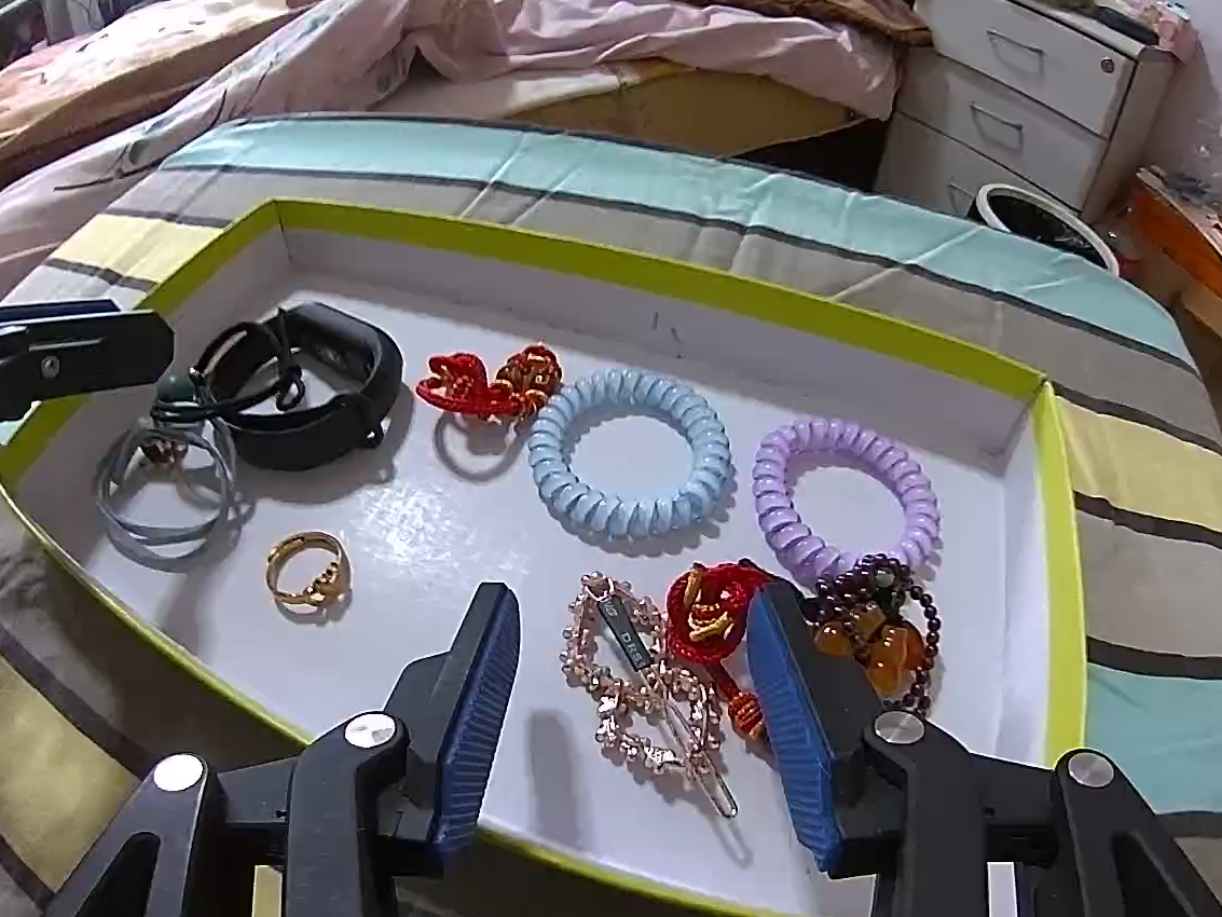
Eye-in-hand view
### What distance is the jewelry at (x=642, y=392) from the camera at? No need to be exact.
0.19 m

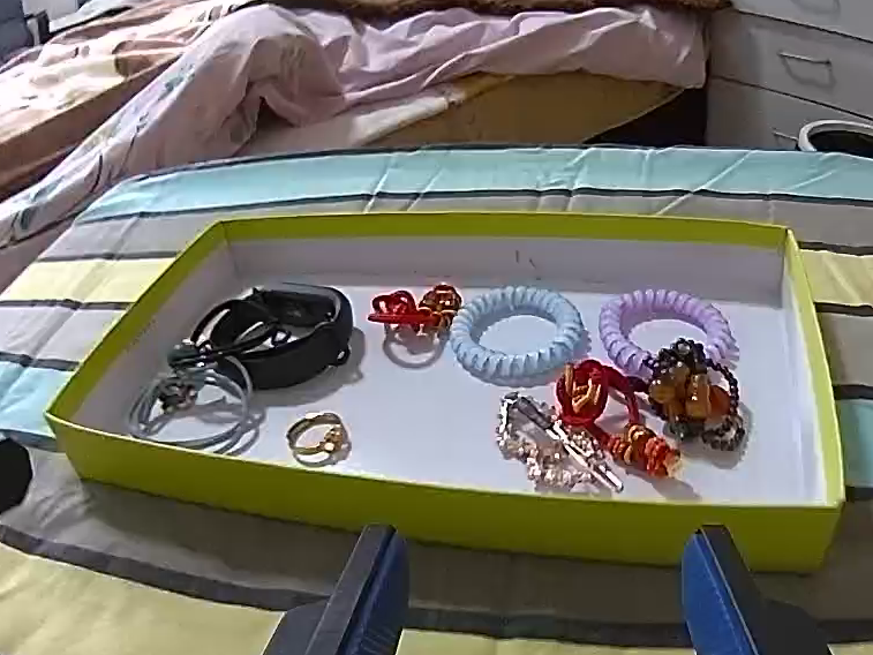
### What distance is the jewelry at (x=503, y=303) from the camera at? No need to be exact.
0.30 m

